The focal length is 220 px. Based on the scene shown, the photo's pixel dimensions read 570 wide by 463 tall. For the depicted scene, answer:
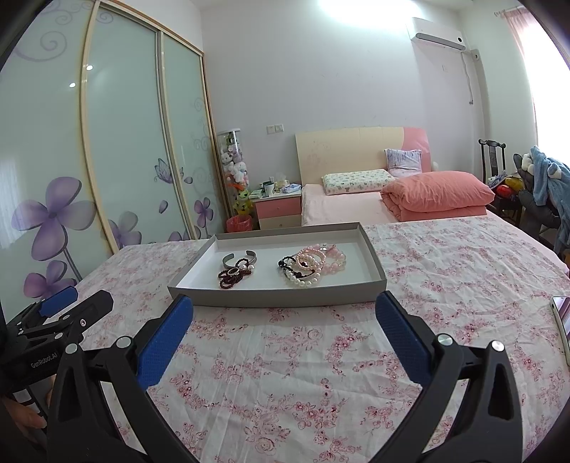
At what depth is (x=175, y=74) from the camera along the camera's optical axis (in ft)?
4.570

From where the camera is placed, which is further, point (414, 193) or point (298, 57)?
point (298, 57)

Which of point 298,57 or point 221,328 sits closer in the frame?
point 221,328

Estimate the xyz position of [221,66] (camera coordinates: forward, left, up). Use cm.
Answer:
(187.8, 70.7, 184.7)

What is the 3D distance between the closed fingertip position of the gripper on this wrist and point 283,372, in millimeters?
128

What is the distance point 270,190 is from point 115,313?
6.354 ft

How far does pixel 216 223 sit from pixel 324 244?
194.6 cm

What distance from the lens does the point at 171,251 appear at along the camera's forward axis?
0.526 m

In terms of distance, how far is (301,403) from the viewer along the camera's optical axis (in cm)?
15.7

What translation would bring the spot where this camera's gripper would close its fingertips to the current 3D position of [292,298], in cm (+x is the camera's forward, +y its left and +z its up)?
(14.9, -0.9, -5.1)

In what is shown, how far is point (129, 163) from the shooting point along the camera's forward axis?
3.423 ft

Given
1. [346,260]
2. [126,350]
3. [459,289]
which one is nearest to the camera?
[126,350]

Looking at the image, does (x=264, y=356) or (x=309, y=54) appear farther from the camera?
(x=309, y=54)

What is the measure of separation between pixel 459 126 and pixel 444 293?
2.862m

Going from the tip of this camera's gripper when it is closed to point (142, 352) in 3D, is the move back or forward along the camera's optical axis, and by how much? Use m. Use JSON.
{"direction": "back", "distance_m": 0.071}

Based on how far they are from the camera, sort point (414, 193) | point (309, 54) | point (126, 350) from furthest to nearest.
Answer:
point (309, 54)
point (414, 193)
point (126, 350)

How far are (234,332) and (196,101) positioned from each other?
227.9 centimetres

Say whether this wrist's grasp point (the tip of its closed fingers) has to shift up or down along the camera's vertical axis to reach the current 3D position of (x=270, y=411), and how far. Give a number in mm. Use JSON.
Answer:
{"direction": "down", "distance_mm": 130}

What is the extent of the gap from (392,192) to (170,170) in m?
1.607

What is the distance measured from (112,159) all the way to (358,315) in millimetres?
1333

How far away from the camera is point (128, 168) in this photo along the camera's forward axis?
1.035 meters

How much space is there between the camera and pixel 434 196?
1.006 meters

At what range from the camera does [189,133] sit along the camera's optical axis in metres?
1.723

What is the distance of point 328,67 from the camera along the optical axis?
1.815 m

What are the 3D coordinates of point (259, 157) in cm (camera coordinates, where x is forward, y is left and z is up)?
(227.4, 26.6, 79.9)

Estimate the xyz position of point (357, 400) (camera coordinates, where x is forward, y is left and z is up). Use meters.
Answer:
(0.148, -0.067, -0.155)

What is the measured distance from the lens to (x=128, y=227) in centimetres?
103.5
